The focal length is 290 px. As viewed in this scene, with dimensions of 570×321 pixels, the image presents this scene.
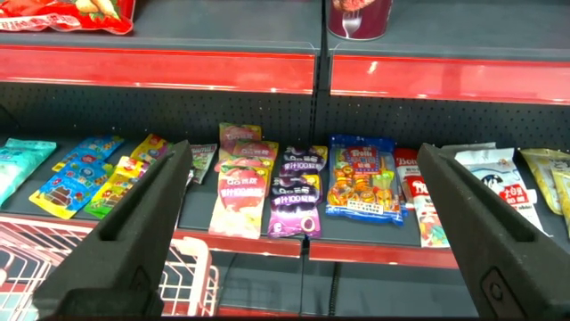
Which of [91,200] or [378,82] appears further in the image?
[91,200]

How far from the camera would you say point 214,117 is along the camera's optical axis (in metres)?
0.79

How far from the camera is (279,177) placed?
71.0 centimetres

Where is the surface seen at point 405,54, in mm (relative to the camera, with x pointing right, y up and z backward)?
(134, 122, -325)

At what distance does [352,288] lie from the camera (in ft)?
3.13

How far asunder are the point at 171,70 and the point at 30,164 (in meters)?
0.65

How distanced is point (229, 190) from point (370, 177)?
32.1 cm

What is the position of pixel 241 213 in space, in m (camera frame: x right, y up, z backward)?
(-0.090, -0.104, -0.635)

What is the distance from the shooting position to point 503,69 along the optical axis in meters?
0.33

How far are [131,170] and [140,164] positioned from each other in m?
0.03

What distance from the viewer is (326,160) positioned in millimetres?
734

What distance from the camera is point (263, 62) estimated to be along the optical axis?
1.134ft

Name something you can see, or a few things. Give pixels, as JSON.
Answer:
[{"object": "red wire cart", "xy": [188, 278]}]

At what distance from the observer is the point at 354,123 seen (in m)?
0.75

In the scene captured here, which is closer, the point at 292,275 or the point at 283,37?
the point at 283,37

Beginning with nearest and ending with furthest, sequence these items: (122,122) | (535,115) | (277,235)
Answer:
(277,235), (535,115), (122,122)

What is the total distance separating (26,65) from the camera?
39.5 centimetres

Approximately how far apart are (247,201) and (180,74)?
0.34 m
